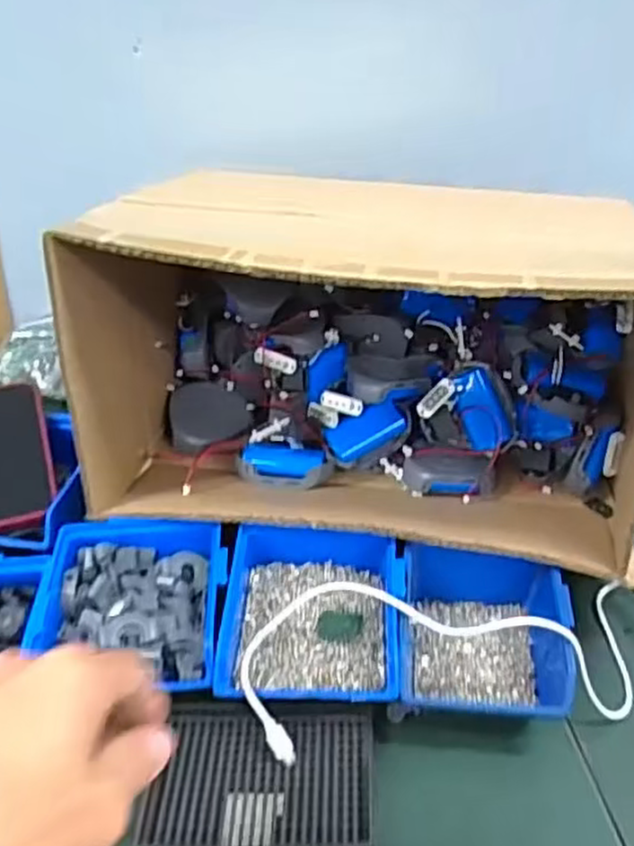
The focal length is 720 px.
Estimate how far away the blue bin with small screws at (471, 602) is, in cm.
49.6
